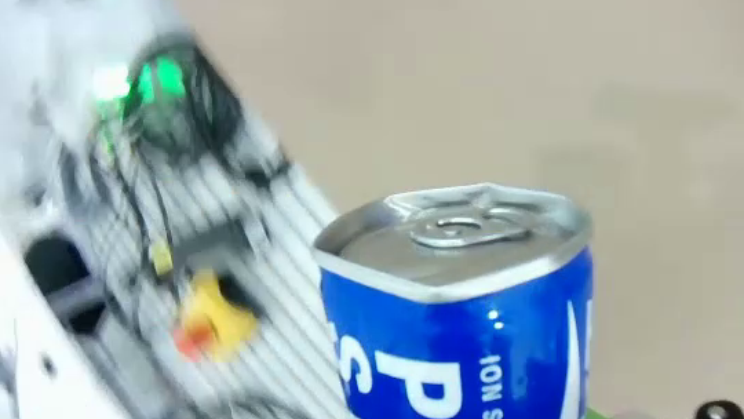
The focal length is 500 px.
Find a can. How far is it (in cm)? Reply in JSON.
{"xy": [458, 287], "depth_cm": 7.2}
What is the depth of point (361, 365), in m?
0.084
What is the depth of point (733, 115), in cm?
23.2
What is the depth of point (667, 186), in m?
0.259
